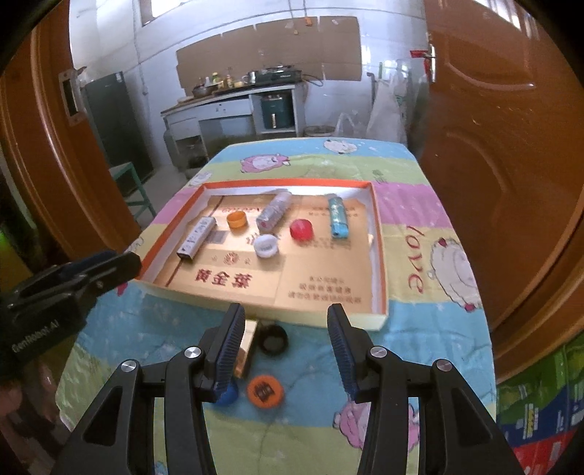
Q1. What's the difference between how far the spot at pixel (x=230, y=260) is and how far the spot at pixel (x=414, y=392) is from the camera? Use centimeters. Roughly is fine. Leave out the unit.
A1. 22

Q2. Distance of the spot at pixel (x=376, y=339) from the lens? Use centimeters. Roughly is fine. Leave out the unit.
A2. 19

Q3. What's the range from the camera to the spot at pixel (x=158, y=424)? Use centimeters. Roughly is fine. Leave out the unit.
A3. 14

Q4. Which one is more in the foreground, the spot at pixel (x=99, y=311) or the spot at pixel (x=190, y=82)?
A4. spot at pixel (x=99, y=311)

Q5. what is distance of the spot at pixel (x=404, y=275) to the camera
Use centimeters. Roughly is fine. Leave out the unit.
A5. 24

